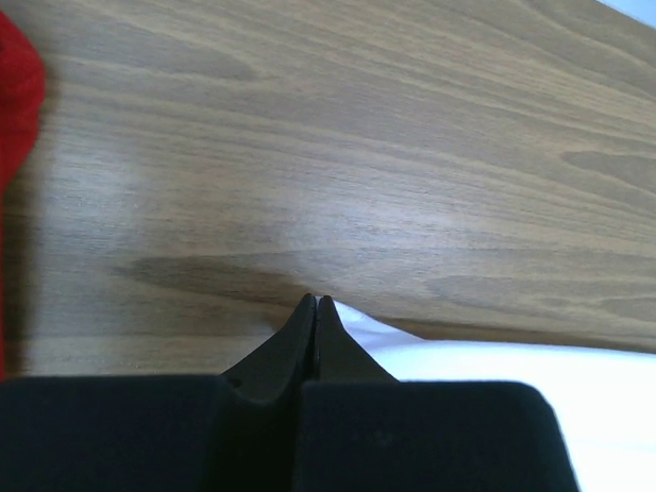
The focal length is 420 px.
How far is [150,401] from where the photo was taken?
32mm

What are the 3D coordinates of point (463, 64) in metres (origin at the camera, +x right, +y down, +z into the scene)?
(0.055, -0.074, 0.169)

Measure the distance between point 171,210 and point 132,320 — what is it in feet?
0.13

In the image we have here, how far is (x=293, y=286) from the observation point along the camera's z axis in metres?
0.16

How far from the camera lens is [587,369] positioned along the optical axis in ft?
0.72

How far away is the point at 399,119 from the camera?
0.540 feet

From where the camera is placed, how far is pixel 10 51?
0.364 feet

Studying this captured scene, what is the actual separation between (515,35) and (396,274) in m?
0.11

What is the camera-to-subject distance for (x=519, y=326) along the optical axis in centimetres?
20.5

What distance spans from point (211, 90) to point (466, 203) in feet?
0.37

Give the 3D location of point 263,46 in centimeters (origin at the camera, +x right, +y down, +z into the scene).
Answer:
(-2.2, -6.8, 14.3)

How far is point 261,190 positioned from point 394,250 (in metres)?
0.06

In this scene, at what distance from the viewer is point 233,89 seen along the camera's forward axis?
0.467ft

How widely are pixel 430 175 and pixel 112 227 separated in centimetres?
12.1

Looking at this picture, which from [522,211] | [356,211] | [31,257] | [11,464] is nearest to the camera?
[11,464]

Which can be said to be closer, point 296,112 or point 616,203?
point 296,112

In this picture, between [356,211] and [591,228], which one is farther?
[591,228]

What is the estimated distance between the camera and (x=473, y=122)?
0.18m

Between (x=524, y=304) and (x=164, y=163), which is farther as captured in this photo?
(x=524, y=304)

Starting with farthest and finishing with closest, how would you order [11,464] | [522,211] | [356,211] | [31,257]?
[522,211] → [356,211] → [31,257] → [11,464]

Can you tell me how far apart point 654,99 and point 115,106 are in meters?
0.25

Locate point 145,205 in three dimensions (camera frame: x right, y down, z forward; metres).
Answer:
(-0.061, -0.013, 0.139)

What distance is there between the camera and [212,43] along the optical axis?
138mm
